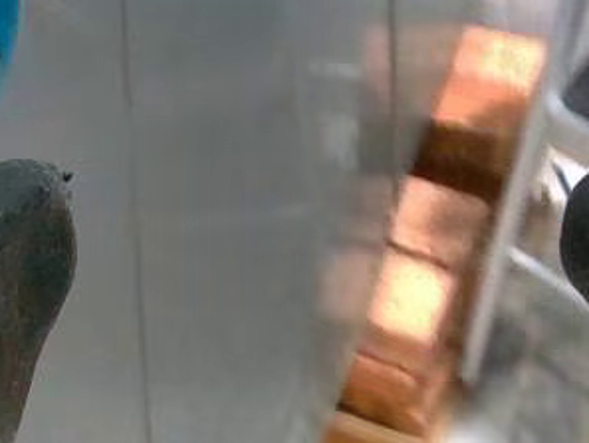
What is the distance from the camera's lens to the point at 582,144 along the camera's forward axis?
2.092 feet

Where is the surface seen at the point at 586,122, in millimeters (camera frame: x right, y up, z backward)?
(229, 78, -635)

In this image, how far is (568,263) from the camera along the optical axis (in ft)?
0.344

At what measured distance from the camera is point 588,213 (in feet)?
0.322

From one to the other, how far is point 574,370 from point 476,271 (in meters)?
0.186

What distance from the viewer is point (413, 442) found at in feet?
2.802

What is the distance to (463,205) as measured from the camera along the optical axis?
861 millimetres

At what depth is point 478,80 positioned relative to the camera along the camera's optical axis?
95.2 centimetres

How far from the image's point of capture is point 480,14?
1075mm

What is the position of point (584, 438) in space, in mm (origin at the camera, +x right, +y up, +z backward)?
(306, -227, -879)

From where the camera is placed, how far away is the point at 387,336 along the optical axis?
77.6 centimetres

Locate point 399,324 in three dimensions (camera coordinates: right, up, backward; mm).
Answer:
(98, -95, -770)

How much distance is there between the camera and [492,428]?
895mm

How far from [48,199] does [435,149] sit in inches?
34.16
